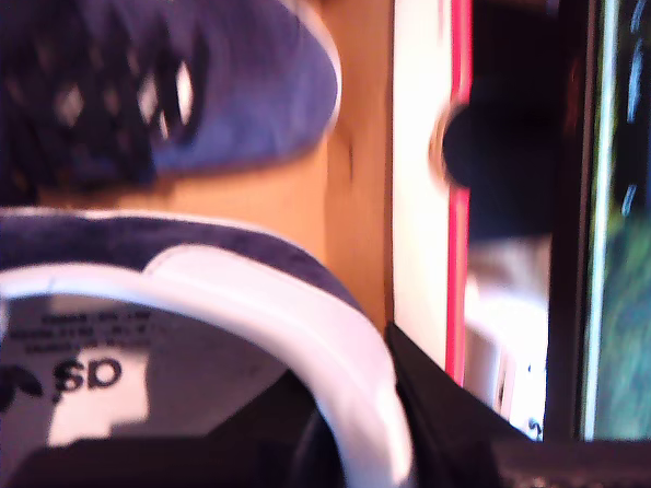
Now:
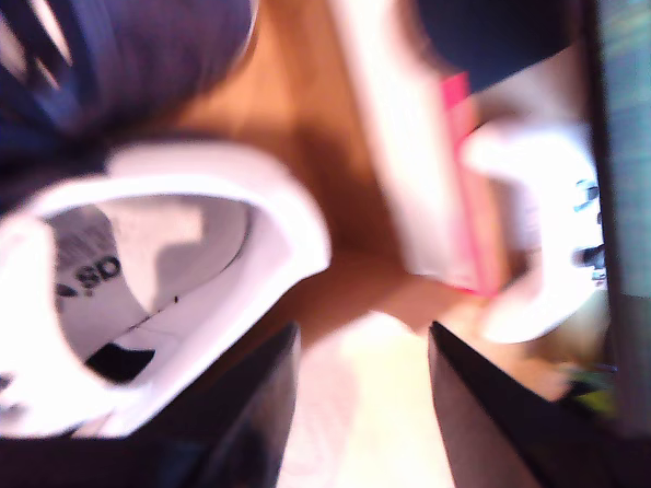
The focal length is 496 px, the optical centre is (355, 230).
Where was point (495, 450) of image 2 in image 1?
on the gripper
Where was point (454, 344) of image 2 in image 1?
on the gripper
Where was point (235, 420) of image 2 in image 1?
on the gripper
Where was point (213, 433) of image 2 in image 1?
on the gripper
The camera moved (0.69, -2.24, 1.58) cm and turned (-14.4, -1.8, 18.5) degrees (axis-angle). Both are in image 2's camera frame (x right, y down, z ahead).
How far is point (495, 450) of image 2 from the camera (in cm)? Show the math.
Match in image 1: it moves with the camera, so can't triangulate
Estimated depth ~ 8.6 cm
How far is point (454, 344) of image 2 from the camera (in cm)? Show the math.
Match in image 1: it moves with the camera, so can't triangulate
Estimated depth ~ 11.6 cm
